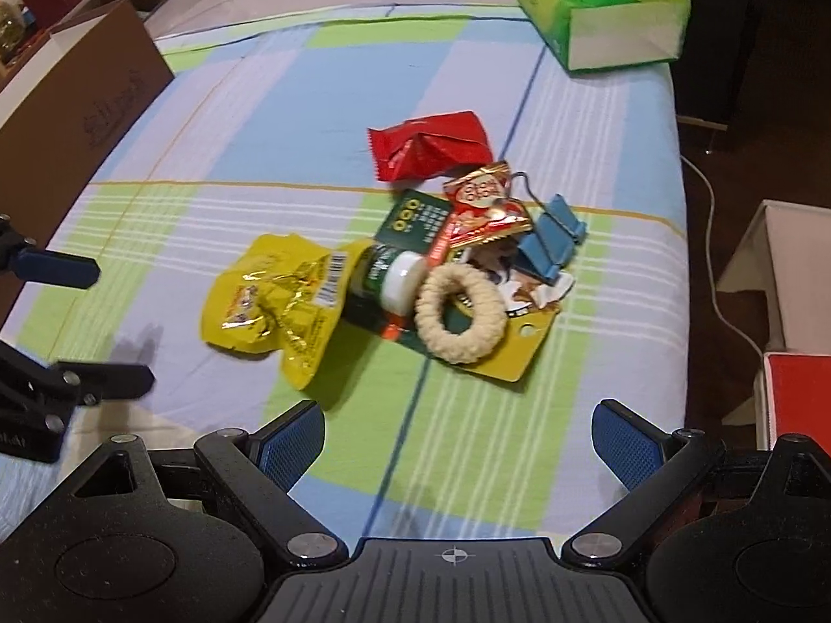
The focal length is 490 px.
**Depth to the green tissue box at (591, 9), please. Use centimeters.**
Roughly 27.6 cm.

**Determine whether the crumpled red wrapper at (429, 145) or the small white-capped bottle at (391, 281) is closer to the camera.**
The small white-capped bottle.

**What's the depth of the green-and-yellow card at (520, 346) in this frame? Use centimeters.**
Roughly 23.1 cm.

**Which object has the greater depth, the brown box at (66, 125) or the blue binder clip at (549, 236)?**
The brown box.

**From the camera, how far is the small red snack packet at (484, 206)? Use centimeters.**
Roughly 25.3 cm.

